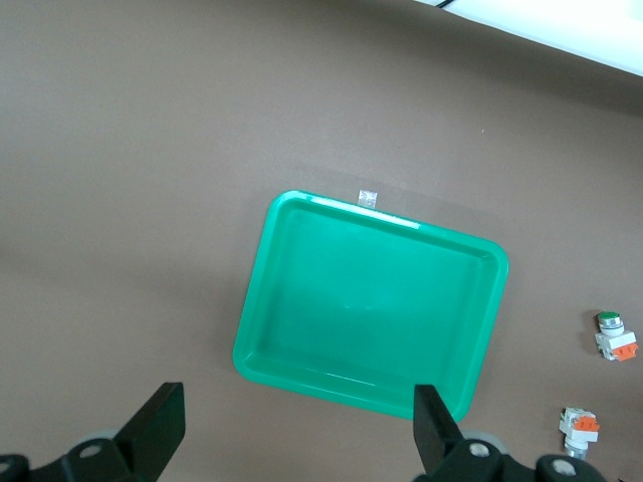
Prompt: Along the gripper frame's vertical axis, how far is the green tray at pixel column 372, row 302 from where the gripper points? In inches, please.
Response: 2.1 inches down.

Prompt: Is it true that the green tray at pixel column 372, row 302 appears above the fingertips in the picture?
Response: Yes.

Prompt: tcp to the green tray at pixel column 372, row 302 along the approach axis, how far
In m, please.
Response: Approximately 0.384 metres.

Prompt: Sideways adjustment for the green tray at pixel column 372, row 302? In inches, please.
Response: 3.0 inches right.

